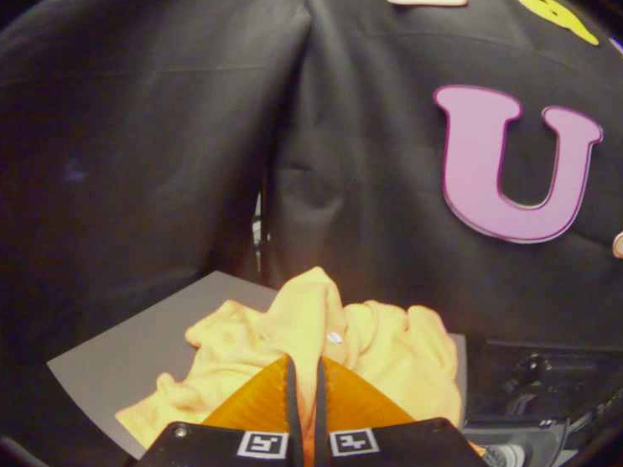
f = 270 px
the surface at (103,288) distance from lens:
13 inches
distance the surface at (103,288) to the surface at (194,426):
15 inches
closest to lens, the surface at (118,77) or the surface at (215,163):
the surface at (118,77)
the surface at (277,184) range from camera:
22 inches
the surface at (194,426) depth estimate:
2 inches
